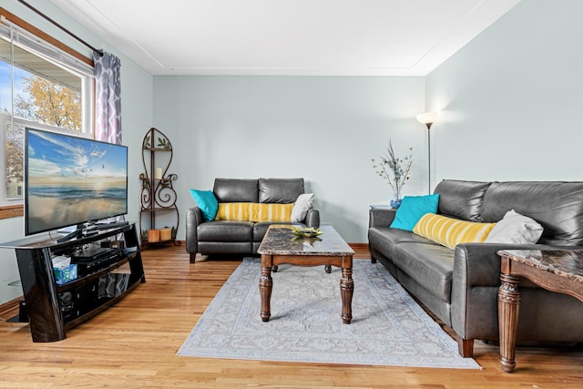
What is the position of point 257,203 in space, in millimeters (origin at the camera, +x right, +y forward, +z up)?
(-463, 4184, -123)

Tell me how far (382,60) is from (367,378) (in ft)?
12.0

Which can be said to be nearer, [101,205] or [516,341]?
[516,341]

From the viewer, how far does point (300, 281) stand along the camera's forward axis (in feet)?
9.58

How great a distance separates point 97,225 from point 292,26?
2588mm

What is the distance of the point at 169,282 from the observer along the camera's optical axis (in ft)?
9.52

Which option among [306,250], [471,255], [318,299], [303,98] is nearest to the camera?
[471,255]

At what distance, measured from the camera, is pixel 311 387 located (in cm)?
144

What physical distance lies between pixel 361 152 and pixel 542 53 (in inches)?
93.2

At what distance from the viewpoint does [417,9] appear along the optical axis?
278 centimetres

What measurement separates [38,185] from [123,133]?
2.03 m

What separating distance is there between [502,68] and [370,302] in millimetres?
2450

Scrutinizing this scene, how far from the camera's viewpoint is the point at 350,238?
457cm

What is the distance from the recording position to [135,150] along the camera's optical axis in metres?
4.11

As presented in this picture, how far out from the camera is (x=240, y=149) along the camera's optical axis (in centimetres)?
456

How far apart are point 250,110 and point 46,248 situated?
324 cm

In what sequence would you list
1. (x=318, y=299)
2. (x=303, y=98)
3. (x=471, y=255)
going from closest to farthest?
(x=471, y=255) < (x=318, y=299) < (x=303, y=98)

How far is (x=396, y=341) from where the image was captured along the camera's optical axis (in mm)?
1856

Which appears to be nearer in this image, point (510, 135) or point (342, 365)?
point (342, 365)

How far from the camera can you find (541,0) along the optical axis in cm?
241

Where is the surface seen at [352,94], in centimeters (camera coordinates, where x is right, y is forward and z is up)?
(90, 451, 146)

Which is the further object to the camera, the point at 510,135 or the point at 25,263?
the point at 510,135

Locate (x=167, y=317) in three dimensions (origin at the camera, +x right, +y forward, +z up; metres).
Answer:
(-0.87, 2.17, -0.86)
